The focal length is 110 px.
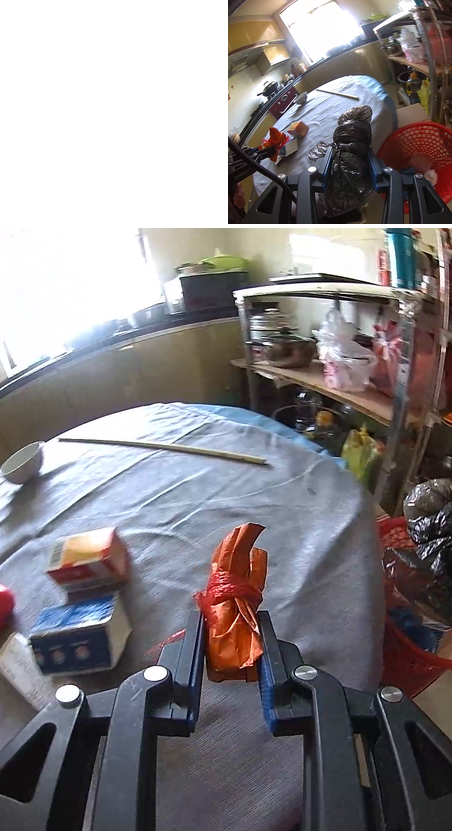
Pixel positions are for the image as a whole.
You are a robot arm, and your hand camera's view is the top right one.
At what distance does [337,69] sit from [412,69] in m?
1.10

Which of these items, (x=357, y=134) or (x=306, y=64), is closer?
(x=357, y=134)

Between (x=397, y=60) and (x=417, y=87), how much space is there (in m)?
0.25

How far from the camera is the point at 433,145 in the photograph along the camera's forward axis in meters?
0.21

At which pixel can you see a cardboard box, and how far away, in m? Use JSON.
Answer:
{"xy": [411, 112], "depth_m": 0.423}

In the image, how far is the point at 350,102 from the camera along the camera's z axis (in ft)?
1.30

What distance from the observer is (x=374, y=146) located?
215mm

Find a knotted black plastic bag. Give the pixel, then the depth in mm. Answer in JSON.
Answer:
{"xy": [352, 138], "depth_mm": 115}

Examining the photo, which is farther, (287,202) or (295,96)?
(295,96)

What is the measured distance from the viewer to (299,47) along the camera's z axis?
1.84 meters

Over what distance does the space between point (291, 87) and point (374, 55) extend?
4.130 feet

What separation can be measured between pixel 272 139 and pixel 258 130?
2.604 feet

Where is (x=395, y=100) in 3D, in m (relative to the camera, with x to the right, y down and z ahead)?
(0.693, -0.158, 1.190)

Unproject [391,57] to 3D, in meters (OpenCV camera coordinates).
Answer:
(0.423, -0.474, 0.732)

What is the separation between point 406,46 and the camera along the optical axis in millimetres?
420

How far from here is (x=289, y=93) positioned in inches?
48.78

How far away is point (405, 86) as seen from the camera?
74.5 centimetres

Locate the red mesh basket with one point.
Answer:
(426, 154)

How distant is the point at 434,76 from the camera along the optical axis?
29.3 cm

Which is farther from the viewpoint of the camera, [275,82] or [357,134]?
[275,82]
